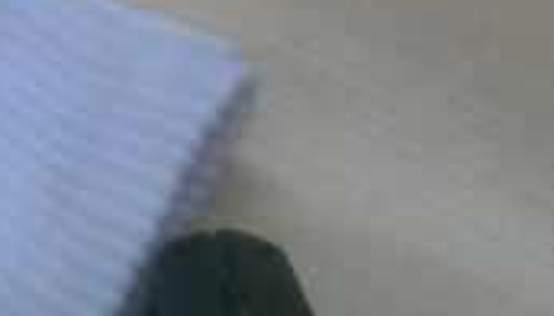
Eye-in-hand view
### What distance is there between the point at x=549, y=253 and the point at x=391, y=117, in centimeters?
About 3.3 centimeters apart.

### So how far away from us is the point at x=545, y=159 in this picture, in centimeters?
12.3 centimeters.

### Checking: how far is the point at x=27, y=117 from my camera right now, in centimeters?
Depth: 9.9 centimeters.

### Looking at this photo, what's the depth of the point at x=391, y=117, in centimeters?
Depth: 12.3 centimeters.

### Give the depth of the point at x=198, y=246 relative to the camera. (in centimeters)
It's 8.6 centimeters away.

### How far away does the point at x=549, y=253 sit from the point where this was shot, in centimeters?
Maybe 11.9 centimeters.

